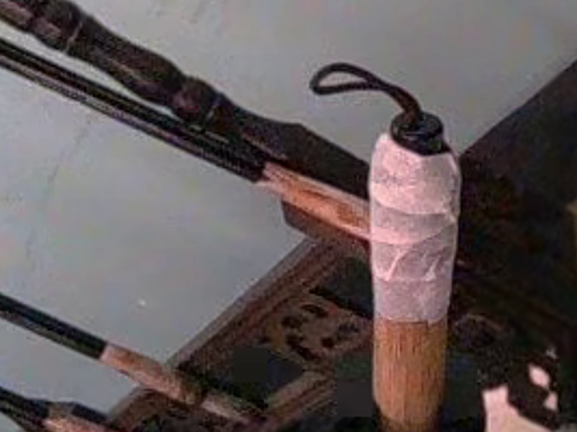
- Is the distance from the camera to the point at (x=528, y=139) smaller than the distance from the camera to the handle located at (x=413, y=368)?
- No
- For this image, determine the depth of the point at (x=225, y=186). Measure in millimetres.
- About 526 mm
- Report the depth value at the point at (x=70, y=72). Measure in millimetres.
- About 222 mm
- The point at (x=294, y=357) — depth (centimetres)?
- About 33.3 cm
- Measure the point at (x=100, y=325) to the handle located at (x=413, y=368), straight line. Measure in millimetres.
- About 571 mm
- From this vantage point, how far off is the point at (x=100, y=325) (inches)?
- About 27.3 in
